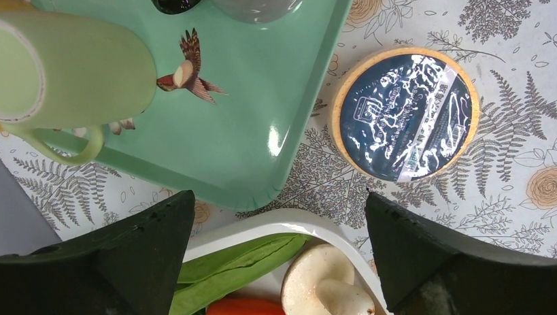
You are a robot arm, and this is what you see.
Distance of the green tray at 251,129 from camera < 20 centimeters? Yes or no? no
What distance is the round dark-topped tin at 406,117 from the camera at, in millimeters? 214 millimeters
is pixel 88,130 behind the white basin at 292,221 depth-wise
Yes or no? yes
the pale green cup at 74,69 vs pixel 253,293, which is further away pixel 253,293
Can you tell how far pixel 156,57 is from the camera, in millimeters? 255 millimeters
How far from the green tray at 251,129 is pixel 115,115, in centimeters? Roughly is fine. 11 centimeters
